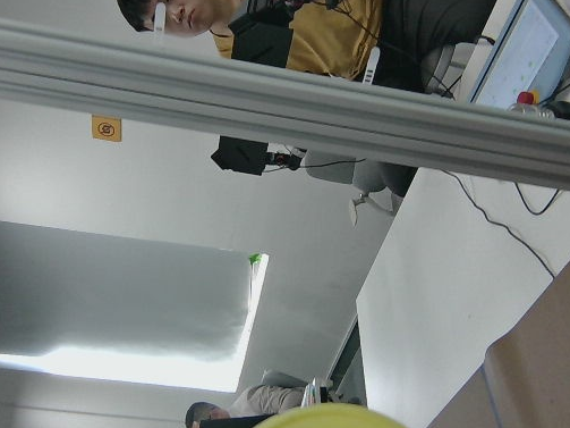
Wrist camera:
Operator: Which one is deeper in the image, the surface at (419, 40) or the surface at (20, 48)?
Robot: Seen from the camera, of the surface at (20, 48) and the surface at (419, 40) the further one is the surface at (419, 40).
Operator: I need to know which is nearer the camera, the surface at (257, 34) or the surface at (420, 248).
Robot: Of the two, the surface at (257, 34) and the surface at (420, 248), the one nearest the camera is the surface at (257, 34).
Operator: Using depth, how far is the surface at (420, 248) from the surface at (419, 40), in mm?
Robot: From the surface at (420, 248) to the surface at (419, 40) it is 569 mm.
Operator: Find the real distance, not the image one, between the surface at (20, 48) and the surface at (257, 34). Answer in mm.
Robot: Taking depth into account, the surface at (20, 48) and the surface at (257, 34) are 727 mm apart.
